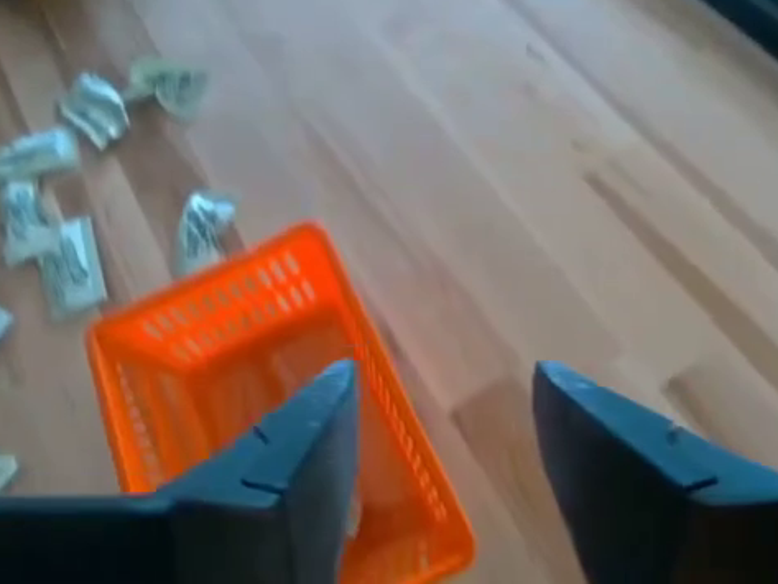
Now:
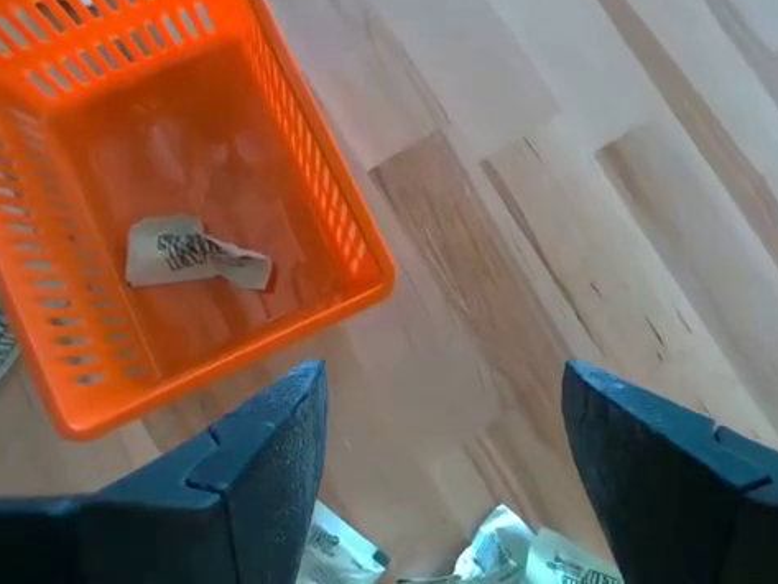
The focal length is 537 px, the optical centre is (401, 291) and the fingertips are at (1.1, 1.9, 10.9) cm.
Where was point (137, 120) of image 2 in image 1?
[251, 373]
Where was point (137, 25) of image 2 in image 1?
[257, 304]
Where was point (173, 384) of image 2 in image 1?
out of view
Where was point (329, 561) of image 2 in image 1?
out of view
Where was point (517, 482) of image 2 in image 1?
out of view
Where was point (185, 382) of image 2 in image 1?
out of view
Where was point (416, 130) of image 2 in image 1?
[489, 373]
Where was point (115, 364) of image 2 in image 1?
out of view
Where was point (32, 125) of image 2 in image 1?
[170, 383]
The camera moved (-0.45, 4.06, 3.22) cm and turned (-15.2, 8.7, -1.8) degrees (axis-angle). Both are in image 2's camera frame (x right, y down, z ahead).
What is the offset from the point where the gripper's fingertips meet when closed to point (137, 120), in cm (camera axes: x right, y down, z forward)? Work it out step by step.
Match in image 1: (251, 373)
Lens distortion: small
With the camera's turn undone = (251, 373) rotated by (15.2, -8.7, 1.8) degrees = (159, 224)
Disparity in y = 224 - 120 = 104 px
Pixels from centre = 224 - 291 = -67 px
Depth = (focal length × move down - pixels from centre × move ahead) / disparity = (537 × 4.06 - (-67) × 3.22) / 104 = (2180.22 - (-215.74)) / 104 = 2395.96 / 104 = 23.0 cm
Right of the camera = (x - centre x) × depth / focal length = (137 - 401) × 23.0 / 537 = -11.3 cm
Down from the camera = (y - centre y) × depth / focal length = (120 - 291) × 23.0 / 537 = -7.3 cm
Offset = (right, down, depth) - fingertips = (-11.3, -7.3, 23.0) - (1.1, 1.9, 10.9) = (-12.4, -9.2, 12.1) cm
Between the fingers? no
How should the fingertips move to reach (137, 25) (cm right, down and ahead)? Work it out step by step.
Match in image 1: (257, 304)
Lens distortion: small
With the camera's turn undone = (257, 304) rotated by (15.2, -8.7, 1.8) degrees = (160, 149)
Disparity in y = 149 - 25 = 124 px
Pixels from centre = 149 - 291 = -142 px
Depth = (focal length × move down - pixels from centre × move ahead) / disparity = (537 × 4.06 - (-142) × 3.22) / 124 = (2180.22 - (-457.24)) / 124 = 2637.46 / 124 = 21.3 cm
Right of the camera ≈ -10.6 cm
Down from the camera ≈ -10.7 cm
Offset = (right, down, depth) - fingertips = (-10.6, -10.7, 21.3) - (1.1, 1.9, 10.9) = (-11.7, -12.6, 10.4) cm
Between the fingers? no
